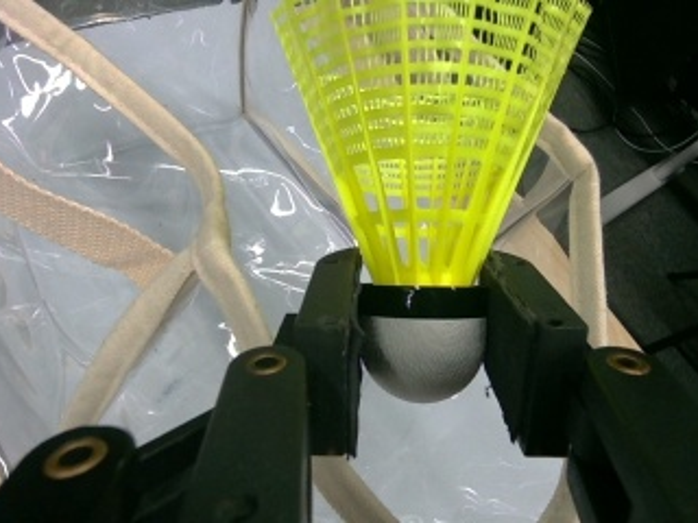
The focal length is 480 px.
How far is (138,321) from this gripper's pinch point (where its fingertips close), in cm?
7.5

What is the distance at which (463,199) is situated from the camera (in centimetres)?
8.9

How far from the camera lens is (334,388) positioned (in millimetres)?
76

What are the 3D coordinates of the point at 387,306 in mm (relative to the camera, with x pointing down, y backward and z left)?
(9, -92, -8)

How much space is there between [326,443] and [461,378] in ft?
0.100

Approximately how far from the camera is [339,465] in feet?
0.252

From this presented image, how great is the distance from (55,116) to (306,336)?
30.9 cm

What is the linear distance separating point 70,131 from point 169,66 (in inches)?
3.62

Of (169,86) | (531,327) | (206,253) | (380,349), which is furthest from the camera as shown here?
(169,86)

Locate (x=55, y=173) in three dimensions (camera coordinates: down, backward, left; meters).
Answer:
(-0.054, -0.300, 0.178)

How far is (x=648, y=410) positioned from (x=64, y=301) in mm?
296

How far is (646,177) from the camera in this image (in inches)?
54.88

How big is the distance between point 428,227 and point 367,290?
17 millimetres

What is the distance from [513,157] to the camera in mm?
86

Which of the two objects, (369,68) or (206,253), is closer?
(369,68)

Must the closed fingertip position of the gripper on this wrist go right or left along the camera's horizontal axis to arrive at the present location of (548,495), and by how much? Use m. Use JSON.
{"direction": "right", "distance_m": 0.114}

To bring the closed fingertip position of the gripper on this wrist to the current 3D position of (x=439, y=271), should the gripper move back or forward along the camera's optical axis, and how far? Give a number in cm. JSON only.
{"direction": "back", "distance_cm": 1.8}

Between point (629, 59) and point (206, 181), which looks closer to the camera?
point (206, 181)

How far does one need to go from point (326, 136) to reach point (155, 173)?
0.867 ft

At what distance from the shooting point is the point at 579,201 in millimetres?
136

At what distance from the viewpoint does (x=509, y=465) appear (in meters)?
0.303

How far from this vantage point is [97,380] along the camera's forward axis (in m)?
0.140

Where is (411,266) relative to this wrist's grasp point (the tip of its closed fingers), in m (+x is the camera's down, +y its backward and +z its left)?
(-0.005, 0.018, 0.004)

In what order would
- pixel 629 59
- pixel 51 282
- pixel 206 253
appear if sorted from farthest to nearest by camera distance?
pixel 629 59, pixel 51 282, pixel 206 253

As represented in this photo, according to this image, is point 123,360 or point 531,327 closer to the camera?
point 531,327

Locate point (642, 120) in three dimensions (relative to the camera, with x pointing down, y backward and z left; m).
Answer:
(-0.470, -1.508, -0.978)

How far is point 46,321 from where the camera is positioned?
271mm
